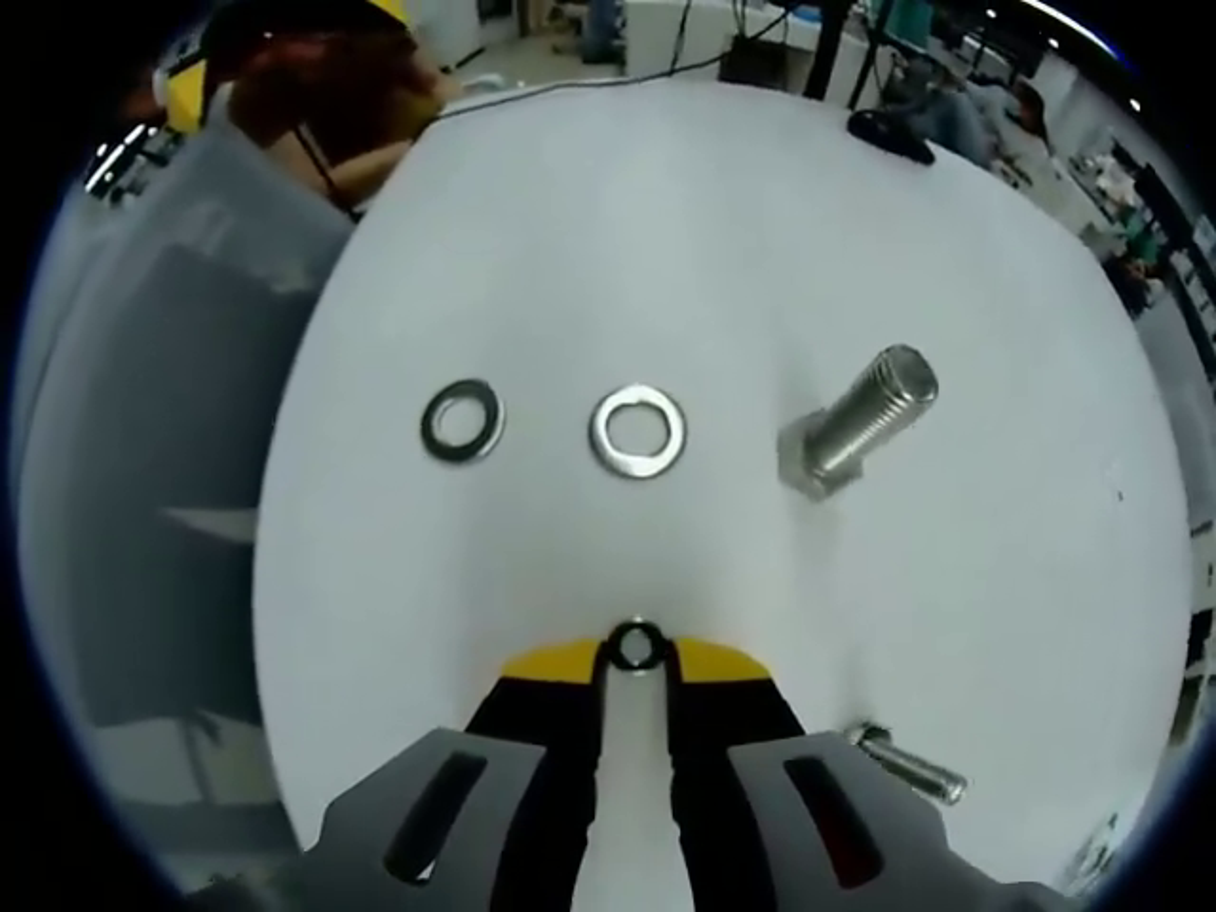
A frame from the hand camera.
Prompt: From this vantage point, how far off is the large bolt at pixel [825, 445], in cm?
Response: approx. 11.6 centimeters

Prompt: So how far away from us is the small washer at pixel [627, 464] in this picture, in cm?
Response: approx. 13.9 centimeters

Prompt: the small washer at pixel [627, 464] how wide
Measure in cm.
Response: approx. 3.4 centimeters

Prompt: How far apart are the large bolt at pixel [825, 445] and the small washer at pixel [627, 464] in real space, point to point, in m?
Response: approx. 0.066 meters

